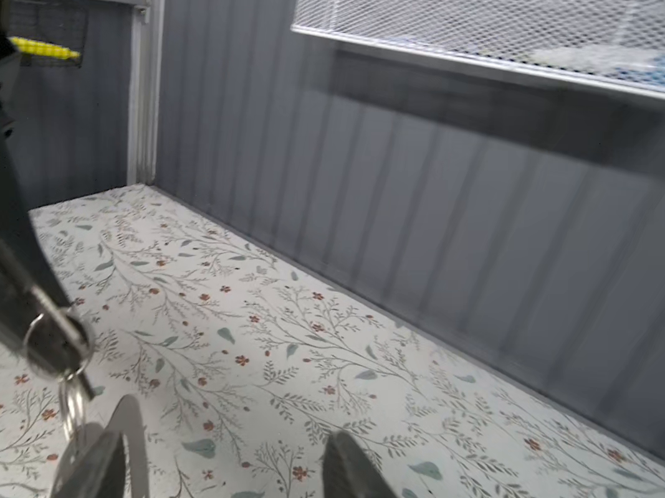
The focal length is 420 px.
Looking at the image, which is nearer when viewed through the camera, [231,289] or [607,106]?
[607,106]

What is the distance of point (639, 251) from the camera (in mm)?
564

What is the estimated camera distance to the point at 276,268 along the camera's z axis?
72.1 centimetres

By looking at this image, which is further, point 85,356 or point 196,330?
point 196,330

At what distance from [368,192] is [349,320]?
0.189 metres

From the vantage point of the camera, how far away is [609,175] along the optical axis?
1.809 ft

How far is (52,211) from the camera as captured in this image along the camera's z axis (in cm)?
68.7

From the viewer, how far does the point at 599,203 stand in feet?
1.852

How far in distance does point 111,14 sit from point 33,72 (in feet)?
0.643

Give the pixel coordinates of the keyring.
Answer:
(73,404)

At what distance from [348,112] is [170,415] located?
0.476 metres

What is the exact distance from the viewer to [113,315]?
0.511 m

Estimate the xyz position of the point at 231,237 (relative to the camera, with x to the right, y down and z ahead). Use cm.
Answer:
(-19.3, -2.0, 76.9)

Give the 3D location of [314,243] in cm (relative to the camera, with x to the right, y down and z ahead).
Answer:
(-4.0, -1.0, 76.7)

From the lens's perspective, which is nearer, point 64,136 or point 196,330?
point 196,330

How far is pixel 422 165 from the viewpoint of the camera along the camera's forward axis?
64.0cm

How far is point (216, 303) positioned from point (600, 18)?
19.99 inches

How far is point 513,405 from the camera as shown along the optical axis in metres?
0.593
